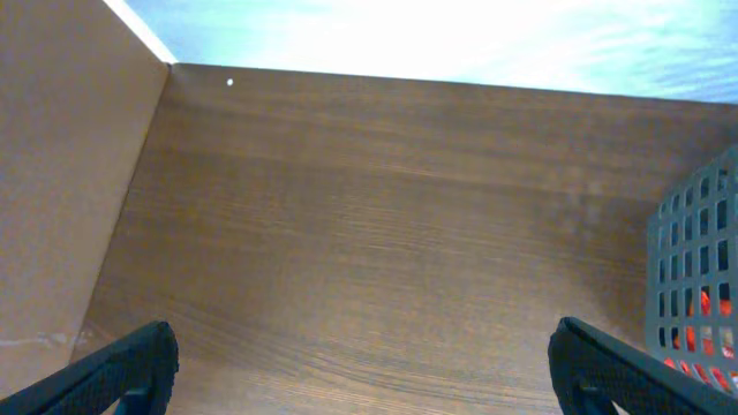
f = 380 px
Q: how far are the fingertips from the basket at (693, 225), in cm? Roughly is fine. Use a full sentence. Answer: From the end effector fingertips to the basket at (693, 225) it is 41 cm.
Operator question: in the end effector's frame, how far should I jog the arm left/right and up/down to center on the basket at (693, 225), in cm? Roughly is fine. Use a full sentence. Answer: Aligning the claw with the basket at (693, 225) in the end effector's frame takes 32 cm right and 10 cm down.
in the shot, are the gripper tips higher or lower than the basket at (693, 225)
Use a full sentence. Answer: In the shot, the gripper tips appear lower than the basket at (693, 225).
